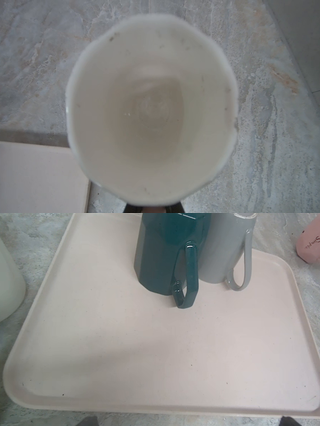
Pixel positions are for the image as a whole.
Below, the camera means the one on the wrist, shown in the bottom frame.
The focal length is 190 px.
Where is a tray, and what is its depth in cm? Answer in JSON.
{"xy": [219, 356], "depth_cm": 25.0}
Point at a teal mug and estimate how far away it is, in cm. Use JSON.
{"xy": [172, 233], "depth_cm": 19.2}
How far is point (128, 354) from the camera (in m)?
0.22
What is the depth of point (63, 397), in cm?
18.0
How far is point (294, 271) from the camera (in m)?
0.40
